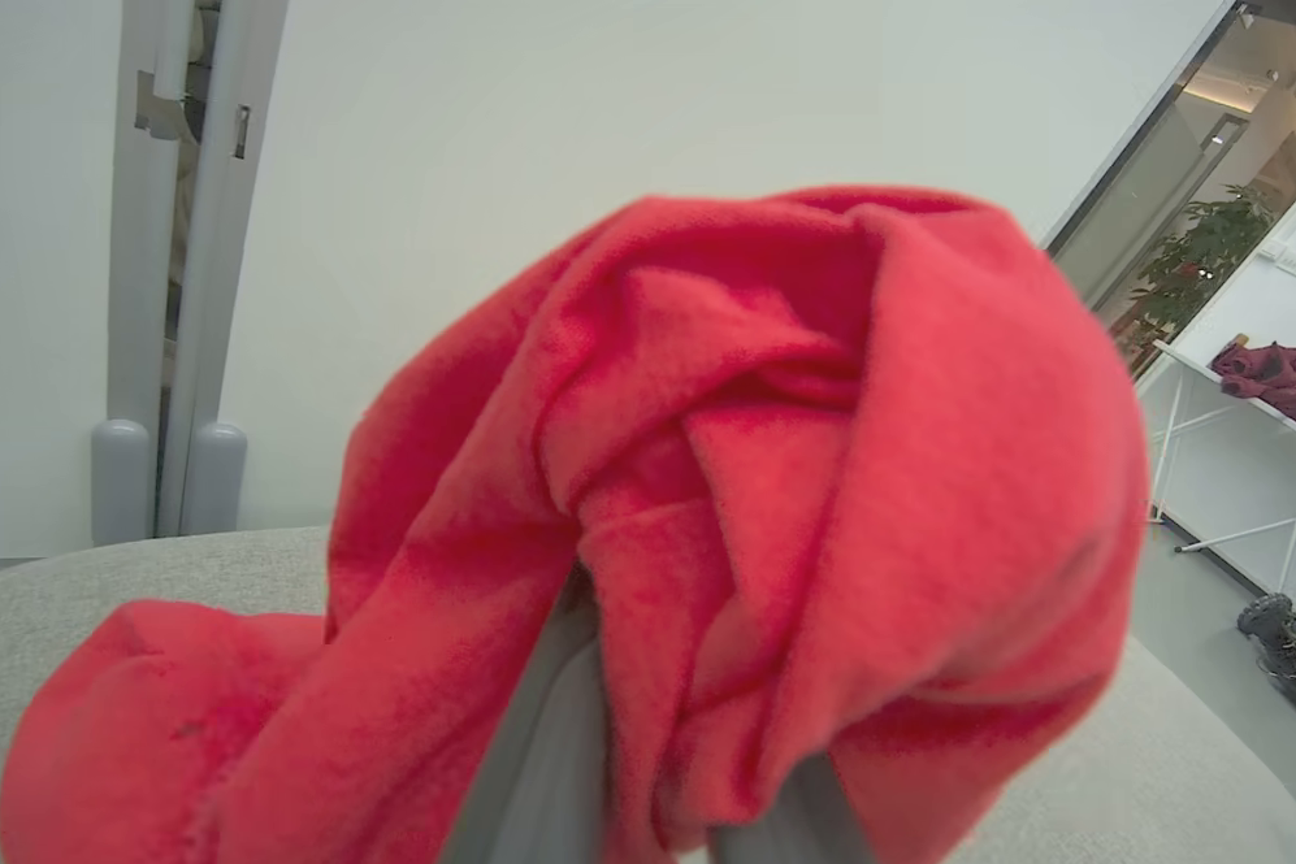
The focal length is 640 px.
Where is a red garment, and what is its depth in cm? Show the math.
Position in the image: (1283, 374)
Endpoints: (1269, 405), (1276, 343)
Size in the image = sqrt((1276 - 1269)**2 + (405 - 343)**2) = 62 px
True size ~ 27.2 cm
Distance from the camera = focal length * true size / size in the image = 640 * 27.2 / 62 = 280.8 cm
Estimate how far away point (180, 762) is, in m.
0.149
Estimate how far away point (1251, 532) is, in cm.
277.2
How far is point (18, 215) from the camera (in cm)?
40.1
